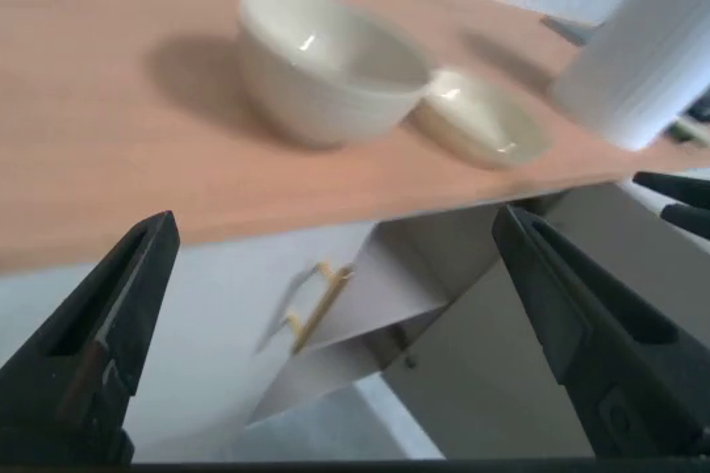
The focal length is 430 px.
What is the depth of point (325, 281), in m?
0.403
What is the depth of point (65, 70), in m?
0.274
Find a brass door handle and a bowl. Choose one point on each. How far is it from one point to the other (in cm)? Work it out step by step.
Brass door handle: at (338, 276), depth: about 37.7 cm
Bowl: at (314, 46), depth: about 35.8 cm
Offset in the image plane: about 19.4 cm
Depth offset = 37.7 - 35.8 = 1.9 cm
Total distance = sqrt(offset in the image plane^2 + depth offset^2) = sqrt(19.4^2 + 1.9^2) = 19.5 cm
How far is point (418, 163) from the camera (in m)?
0.355
